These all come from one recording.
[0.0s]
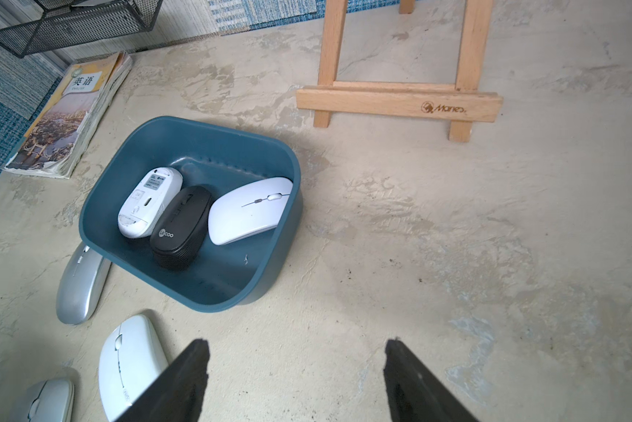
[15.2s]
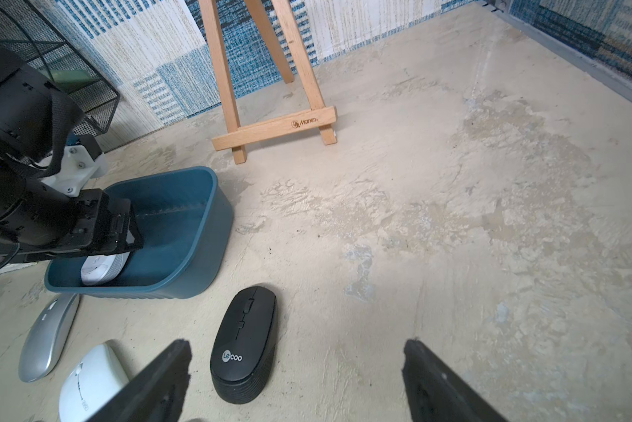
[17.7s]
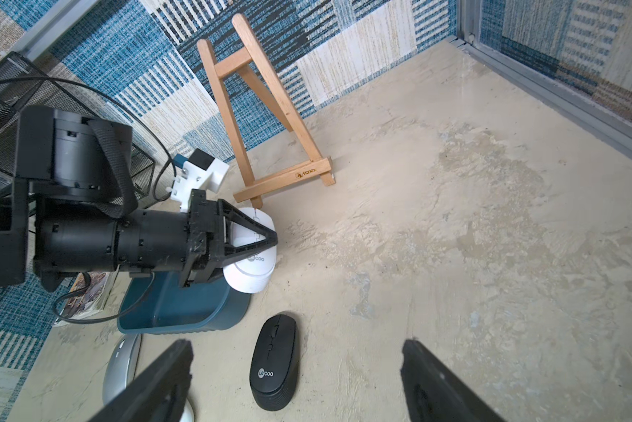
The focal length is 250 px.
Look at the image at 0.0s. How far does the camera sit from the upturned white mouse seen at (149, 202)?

30.5 cm

